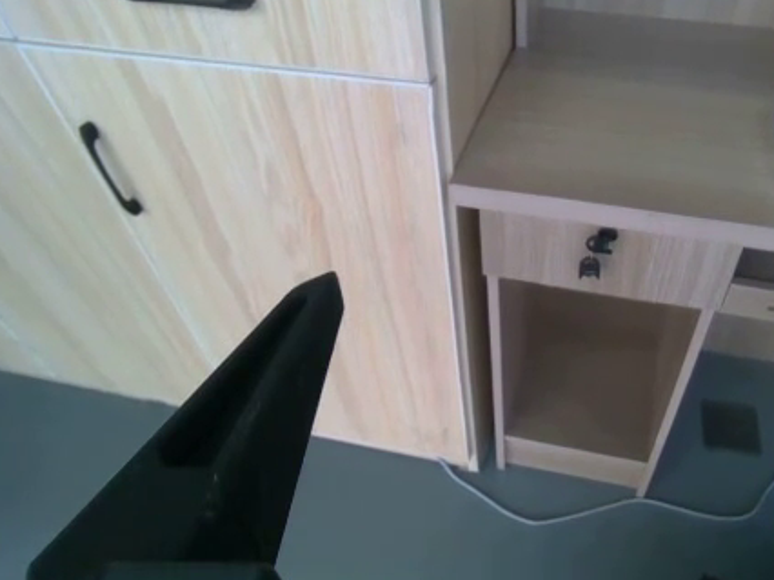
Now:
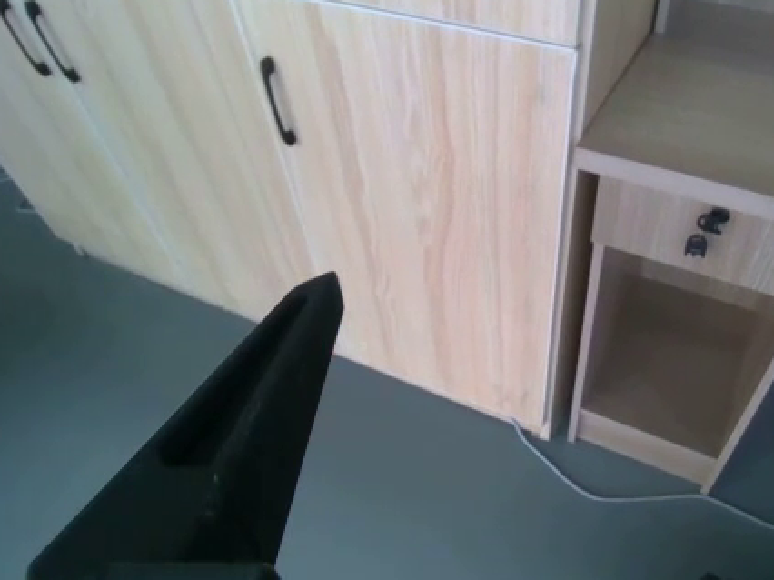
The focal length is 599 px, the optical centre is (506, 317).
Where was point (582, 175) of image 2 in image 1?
[461, 211]
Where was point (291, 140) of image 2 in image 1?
[136, 209]
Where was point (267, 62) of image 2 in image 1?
[89, 128]
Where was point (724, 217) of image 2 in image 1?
[612, 236]
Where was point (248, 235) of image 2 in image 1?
[109, 313]
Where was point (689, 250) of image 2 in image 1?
[583, 272]
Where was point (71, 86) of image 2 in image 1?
out of view
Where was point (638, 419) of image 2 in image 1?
[564, 435]
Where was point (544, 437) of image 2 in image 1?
[472, 469]
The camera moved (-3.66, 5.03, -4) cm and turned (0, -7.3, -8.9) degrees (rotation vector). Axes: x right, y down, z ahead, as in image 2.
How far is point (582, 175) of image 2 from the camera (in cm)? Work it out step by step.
Same point in image 1: (461, 211)
Lens distortion: small
With the camera's turn undone = (461, 211) rotated by (0, 7.3, 8.9) degrees = (554, 211)
Shift in y = 211 - 175 = 36 px
Pixels from centre = 211 - 317 = -106 px
Depth = (focal length * move down - pixels from centre * move ahead) / shift = (599 * 5.03 - (-106) * (-4)) / 36 = (3012.97 - 424) / 36 = 2588.97 / 36 = 71.9 cm
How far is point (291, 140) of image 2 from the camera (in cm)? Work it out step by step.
Same point in image 1: (136, 209)
Lens distortion: small
With the camera's turn undone = (136, 209) rotated by (0, 7.3, 8.9) degrees = (253, 169)
Shift in x = 253 - 291 = -38 px
Pixels from centre = 253 - 506 = -253 px
Depth = (focal length * move right - pixels from centre * move ahead) / shift = (599 * (-3.66) - (-253) * (-4)) / (-38) = (-2192.34 - 1012) / (-38) = -3204.34 / (-38) = 84.3 cm
